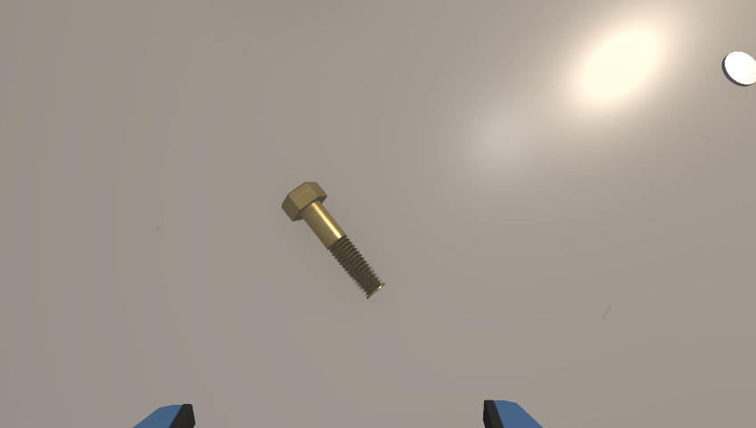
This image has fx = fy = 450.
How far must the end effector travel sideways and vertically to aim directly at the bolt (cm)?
left 1.2, then up 0.1
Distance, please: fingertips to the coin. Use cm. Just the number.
26.8
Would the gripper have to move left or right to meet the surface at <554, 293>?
right
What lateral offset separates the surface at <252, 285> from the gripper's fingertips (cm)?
left 4.4
